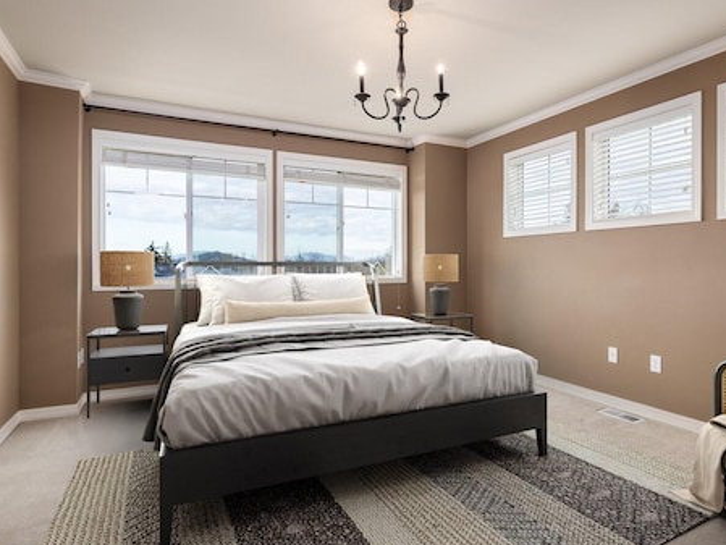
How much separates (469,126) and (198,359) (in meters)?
3.62

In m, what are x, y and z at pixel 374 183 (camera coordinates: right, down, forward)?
(0.13, -0.97, 5.16)

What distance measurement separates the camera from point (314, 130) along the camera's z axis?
478 cm

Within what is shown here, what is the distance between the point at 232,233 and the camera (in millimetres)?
4551

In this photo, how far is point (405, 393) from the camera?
233cm

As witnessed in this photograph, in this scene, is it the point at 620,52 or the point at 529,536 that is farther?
the point at 620,52

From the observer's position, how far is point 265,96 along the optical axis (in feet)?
13.1

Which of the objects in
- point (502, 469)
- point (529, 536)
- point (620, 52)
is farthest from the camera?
point (620, 52)

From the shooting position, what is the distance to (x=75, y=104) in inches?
146

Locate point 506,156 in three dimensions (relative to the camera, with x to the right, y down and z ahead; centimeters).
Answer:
(148, -119, 475)

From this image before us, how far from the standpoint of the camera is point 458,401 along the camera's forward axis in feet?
8.13

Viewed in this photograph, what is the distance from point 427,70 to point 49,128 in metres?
2.83

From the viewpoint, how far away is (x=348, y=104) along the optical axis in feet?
13.6

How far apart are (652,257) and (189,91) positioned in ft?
12.6

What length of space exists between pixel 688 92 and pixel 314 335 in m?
3.02

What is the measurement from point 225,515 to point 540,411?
5.76 ft

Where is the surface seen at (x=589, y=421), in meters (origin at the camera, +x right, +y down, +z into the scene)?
(1.63, 1.07, 3.29)

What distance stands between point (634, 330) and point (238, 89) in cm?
366

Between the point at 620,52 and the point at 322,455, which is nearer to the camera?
the point at 322,455

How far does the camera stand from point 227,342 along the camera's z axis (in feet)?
8.41

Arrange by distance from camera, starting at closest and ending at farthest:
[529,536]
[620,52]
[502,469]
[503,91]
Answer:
1. [529,536]
2. [502,469]
3. [620,52]
4. [503,91]

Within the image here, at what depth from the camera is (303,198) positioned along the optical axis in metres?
4.84

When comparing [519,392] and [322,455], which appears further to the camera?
[519,392]
